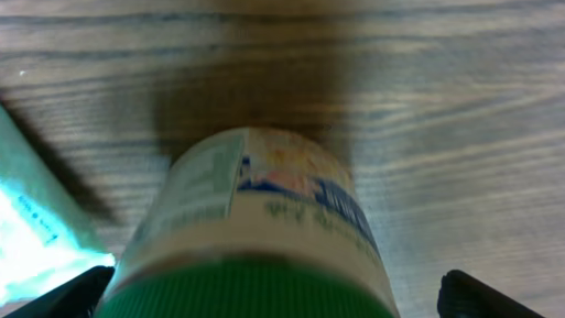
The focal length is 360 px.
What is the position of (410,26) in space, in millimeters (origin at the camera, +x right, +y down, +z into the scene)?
(36, -38, 101)

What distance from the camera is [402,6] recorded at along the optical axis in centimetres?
9.9

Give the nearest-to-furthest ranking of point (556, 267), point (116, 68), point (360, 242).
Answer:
1. point (360, 242)
2. point (116, 68)
3. point (556, 267)

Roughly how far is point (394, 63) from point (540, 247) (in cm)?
9.9

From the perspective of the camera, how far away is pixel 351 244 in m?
0.078

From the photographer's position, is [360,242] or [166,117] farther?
[166,117]

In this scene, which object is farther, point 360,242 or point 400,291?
point 400,291

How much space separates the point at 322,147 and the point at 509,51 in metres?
0.063

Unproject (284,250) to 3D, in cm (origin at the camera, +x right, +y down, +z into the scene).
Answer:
(0.0, 1.7, 6.6)

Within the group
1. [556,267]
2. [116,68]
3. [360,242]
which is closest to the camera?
[360,242]

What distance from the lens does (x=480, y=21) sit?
101 mm

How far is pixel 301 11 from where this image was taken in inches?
3.89

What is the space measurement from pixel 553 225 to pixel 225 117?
0.129 m

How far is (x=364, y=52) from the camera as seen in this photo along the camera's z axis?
0.342ft

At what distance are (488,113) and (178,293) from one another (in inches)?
4.18

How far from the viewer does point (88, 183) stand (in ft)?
0.404

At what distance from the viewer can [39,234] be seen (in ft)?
0.353

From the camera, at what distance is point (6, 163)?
0.102 metres

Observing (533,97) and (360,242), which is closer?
(360,242)

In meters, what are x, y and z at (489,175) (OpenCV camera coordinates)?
(0.073, 0.006, 0.125)

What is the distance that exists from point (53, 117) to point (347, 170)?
97mm

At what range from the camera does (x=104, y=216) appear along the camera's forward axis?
13.0 centimetres

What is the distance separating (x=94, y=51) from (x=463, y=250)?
0.484 feet
